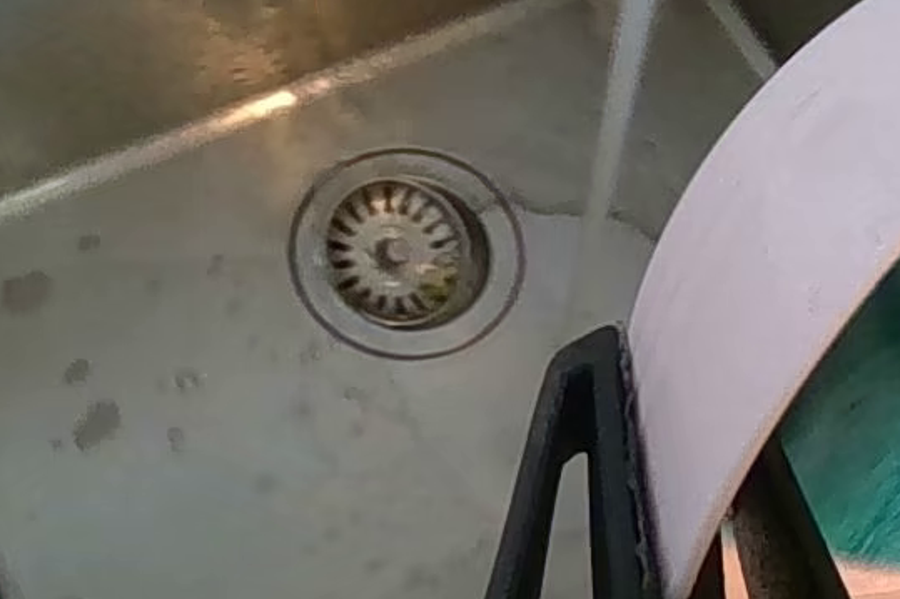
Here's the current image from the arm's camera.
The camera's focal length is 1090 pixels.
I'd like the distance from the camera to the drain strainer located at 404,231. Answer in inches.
22.1in
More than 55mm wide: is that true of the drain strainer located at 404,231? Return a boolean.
True
